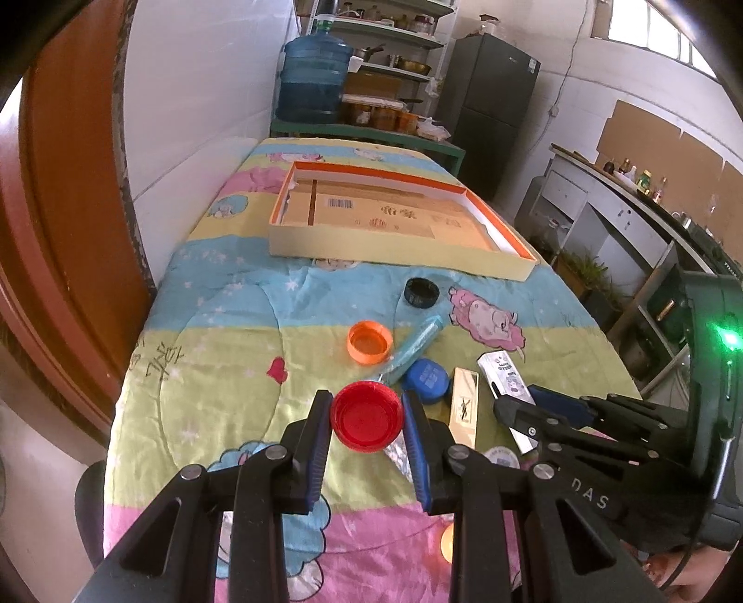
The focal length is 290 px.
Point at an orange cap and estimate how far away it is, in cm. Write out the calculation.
Location: (369, 342)
Endpoints: (346, 336), (390, 350)
Size in the image = sqrt((390 - 346)**2 + (350 - 336)**2) = 46 px
Physical size ~ 3.1 cm
Distance = focal length * physical size / size in the image = 290 * 3.1 / 46 = 19.5 cm
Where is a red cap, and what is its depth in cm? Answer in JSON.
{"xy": [366, 416], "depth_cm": 11.1}
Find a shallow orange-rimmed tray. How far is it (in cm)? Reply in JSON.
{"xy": [395, 253], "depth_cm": 26.7}
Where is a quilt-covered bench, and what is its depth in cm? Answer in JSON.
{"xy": [223, 353], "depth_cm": 17.0}
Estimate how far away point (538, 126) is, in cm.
159.7
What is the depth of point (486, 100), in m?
1.490
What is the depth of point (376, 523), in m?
0.120
